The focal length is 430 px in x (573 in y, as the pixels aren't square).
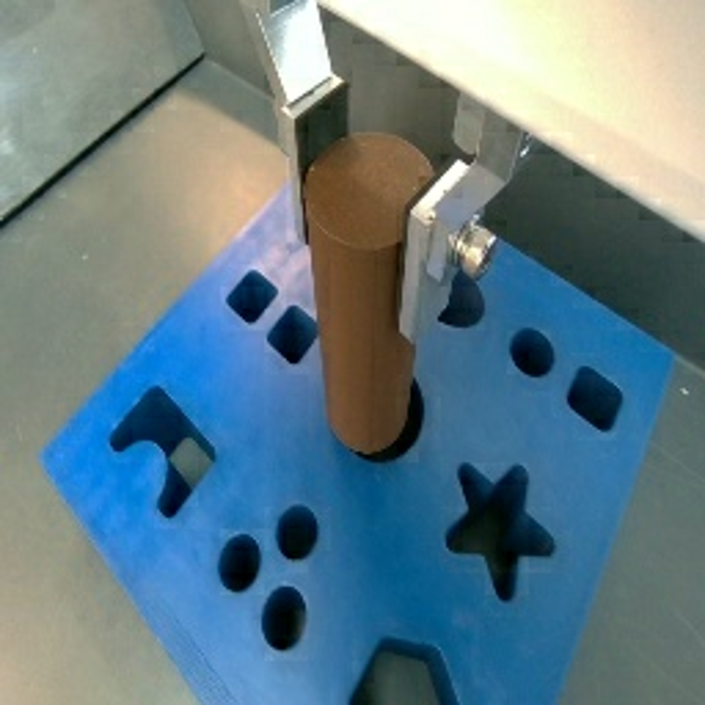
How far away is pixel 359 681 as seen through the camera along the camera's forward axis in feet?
0.542

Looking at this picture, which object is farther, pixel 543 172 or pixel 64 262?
pixel 64 262

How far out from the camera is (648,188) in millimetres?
67

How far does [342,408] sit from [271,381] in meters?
0.061

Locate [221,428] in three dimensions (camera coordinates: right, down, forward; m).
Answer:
(-0.060, 0.028, 0.210)

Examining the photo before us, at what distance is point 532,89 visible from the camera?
0.238 feet

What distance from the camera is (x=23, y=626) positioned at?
223 millimetres

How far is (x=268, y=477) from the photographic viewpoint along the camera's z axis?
0.199 meters

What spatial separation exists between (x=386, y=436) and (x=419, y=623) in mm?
57

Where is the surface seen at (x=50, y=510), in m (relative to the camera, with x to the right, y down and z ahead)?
(-0.171, 0.069, 0.248)

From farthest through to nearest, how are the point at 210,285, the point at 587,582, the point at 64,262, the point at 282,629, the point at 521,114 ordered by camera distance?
the point at 64,262 > the point at 210,285 > the point at 282,629 > the point at 587,582 > the point at 521,114

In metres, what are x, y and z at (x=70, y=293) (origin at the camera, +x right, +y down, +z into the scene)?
(-0.202, -0.033, 0.313)

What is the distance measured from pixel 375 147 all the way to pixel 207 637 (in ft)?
0.505

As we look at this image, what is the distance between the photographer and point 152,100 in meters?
0.404

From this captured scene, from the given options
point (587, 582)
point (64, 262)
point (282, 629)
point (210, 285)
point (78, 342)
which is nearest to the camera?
point (587, 582)

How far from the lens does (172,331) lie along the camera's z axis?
23.5 cm

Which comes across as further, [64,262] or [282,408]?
[64,262]

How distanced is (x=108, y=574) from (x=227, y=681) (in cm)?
10.6

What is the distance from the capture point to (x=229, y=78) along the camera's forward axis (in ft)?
1.362

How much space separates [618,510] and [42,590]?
28.9 cm

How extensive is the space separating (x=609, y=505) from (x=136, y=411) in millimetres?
227

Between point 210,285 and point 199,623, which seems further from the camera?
point 210,285

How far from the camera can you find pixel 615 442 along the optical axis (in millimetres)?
198
